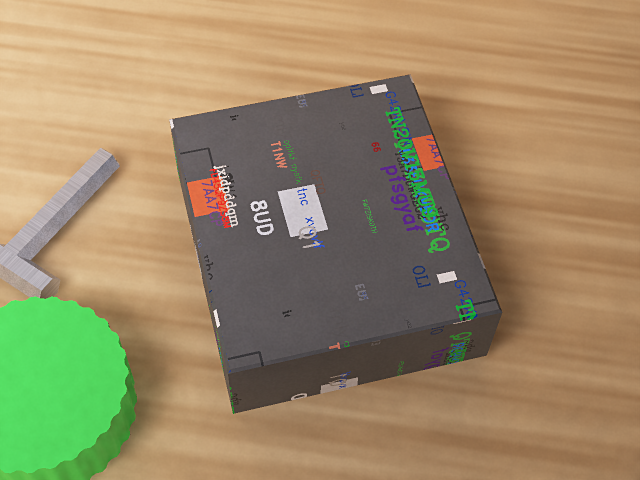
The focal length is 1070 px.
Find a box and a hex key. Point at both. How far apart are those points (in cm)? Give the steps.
Box: pixel (330, 242), depth ≈ 29.5 cm
Hex key: pixel (49, 225), depth ≈ 32.1 cm
Gap across the image ≈ 8.4 cm
Depth gap = 32.1 - 29.5 = 2.6 cm
Distance = √(gap across the image² + depth gap²) = √(8.4² + 2.6²) = 8.8 cm
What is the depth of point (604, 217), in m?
0.335
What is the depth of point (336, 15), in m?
0.377
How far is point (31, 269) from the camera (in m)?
0.312
